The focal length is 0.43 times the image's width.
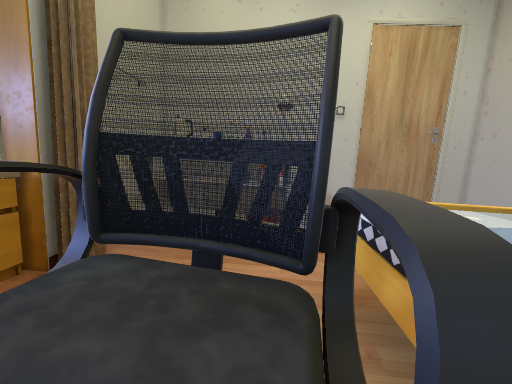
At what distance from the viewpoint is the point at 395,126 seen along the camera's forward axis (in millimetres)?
2339

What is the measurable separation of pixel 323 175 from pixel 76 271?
1.496 ft

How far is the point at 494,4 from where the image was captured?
2.12 metres

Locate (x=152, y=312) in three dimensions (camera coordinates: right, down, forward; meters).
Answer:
(-0.141, 0.164, 0.320)

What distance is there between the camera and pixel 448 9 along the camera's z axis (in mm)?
2149

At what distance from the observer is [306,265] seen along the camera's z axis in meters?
0.39

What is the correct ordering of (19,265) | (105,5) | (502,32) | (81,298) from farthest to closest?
(502,32)
(105,5)
(19,265)
(81,298)

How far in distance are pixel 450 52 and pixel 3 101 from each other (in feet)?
11.06

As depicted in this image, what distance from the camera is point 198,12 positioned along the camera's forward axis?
2.31 m

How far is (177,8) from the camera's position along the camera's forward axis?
2.32 metres

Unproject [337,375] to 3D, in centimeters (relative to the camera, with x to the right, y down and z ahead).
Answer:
(10.3, 23.3, 29.8)

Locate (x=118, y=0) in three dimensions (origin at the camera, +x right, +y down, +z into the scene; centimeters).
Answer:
(-99.4, -138.4, 169.8)

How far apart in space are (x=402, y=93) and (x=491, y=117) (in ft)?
2.52

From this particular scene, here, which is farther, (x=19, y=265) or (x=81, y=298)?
(x=19, y=265)

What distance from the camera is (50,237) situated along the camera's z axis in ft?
4.24

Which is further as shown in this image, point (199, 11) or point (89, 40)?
point (199, 11)

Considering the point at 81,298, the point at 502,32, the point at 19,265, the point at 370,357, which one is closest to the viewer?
the point at 81,298

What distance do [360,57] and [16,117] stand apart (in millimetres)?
2622

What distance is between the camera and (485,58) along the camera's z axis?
2183 mm

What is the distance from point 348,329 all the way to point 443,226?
1.020ft

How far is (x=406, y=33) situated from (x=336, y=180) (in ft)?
4.96

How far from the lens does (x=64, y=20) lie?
1.17m

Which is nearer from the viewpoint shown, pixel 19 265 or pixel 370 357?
pixel 370 357
